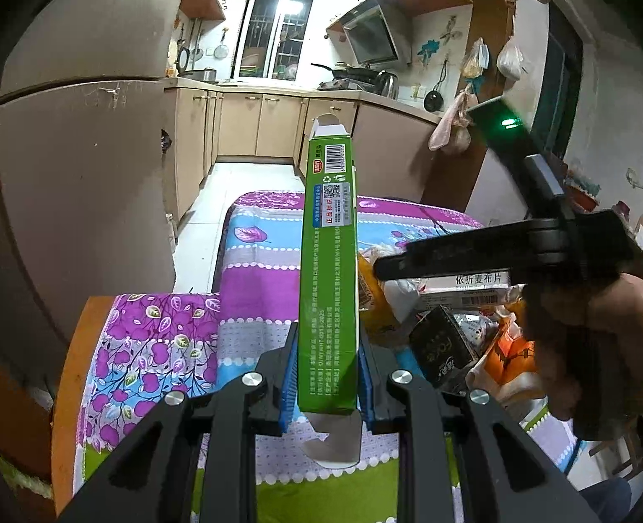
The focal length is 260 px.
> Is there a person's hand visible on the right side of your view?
Yes, there is.
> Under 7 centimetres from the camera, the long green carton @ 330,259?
no
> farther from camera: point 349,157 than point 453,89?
no
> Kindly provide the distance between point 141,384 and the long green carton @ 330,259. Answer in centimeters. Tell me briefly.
They're about 23.7 centimetres apart.
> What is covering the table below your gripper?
It is a colourful patterned tablecloth with purple, blue and green areas.
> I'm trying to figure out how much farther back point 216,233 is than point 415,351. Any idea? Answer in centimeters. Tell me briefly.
By about 109.1 centimetres.
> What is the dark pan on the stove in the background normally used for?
Cooking or frying food
